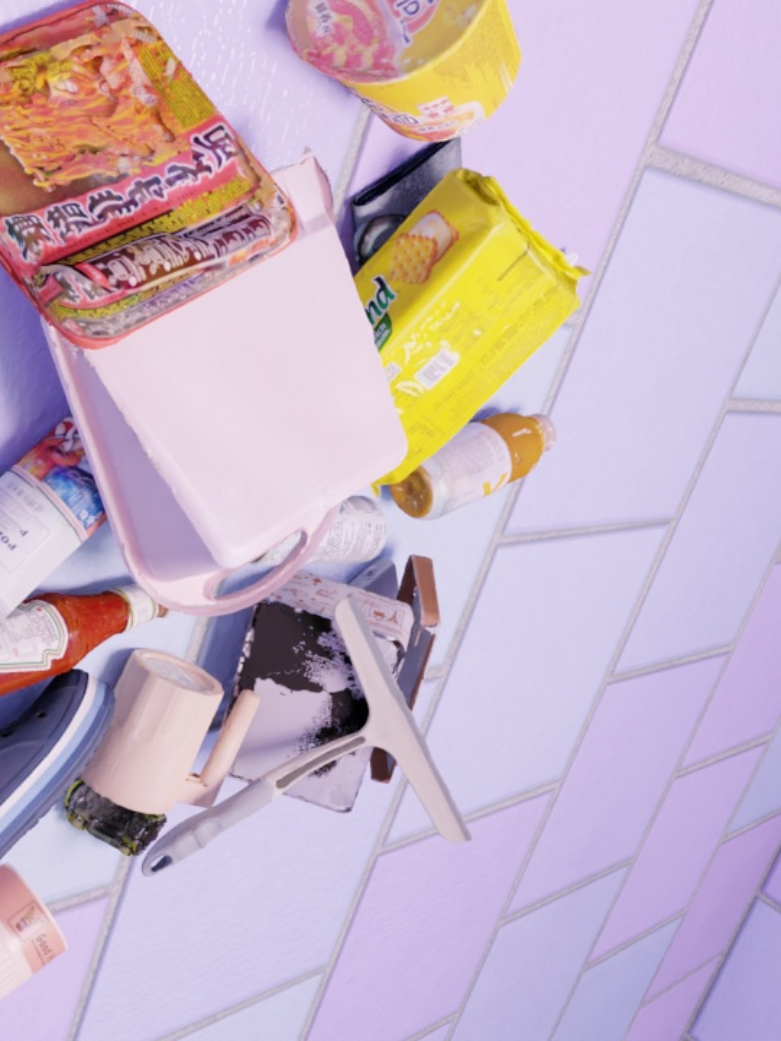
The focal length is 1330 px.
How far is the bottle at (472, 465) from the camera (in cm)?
121.1
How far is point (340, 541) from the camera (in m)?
1.056
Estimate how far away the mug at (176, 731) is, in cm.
105.0
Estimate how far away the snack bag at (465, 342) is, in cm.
101.1
